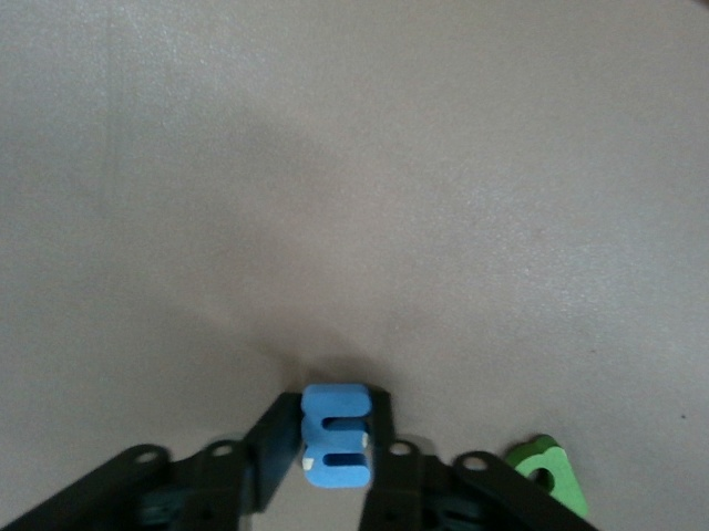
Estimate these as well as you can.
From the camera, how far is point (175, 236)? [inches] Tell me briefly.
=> Point (175, 236) appears at a camera distance of 5.5 inches.
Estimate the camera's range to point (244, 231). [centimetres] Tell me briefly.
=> Relative to the camera, point (244, 231) sits at a depth of 14.2 centimetres.
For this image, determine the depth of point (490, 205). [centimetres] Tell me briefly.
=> The estimated depth of point (490, 205) from the camera is 14.6 centimetres.
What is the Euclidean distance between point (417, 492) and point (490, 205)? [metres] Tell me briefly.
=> From point (417, 492) to point (490, 205) it is 0.094 metres.
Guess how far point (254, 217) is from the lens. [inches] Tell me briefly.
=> The camera sees point (254, 217) at a depth of 5.6 inches.
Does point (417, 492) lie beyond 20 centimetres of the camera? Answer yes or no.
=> No
